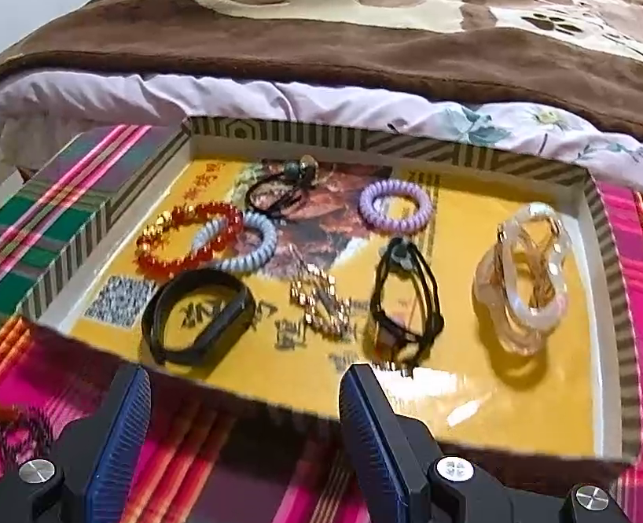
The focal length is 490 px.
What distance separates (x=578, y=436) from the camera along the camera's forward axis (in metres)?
0.21

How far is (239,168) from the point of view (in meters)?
0.38

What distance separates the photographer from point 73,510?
0.06 meters

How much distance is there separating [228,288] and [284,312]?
0.125ft

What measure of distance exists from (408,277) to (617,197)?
0.22 metres

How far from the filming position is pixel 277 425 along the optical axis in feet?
0.69

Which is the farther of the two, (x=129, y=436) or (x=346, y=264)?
(x=346, y=264)

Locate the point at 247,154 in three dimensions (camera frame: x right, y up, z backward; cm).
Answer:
(-6.0, 8.8, -38.9)

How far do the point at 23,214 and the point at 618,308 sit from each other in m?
0.44

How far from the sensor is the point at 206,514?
0.19 meters

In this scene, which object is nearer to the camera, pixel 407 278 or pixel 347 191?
pixel 407 278

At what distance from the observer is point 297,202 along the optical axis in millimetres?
340

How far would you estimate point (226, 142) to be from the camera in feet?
1.27

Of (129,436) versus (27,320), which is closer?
(129,436)

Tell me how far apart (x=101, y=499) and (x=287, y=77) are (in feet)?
2.03

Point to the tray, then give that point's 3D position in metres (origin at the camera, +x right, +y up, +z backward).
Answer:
[608,311], at (0.170, -0.029, -0.247)

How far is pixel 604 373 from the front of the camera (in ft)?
0.76

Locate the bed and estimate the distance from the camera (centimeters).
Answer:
[402,43], 69.6 centimeters

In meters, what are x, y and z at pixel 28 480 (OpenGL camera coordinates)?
(-0.047, -0.037, -0.064)
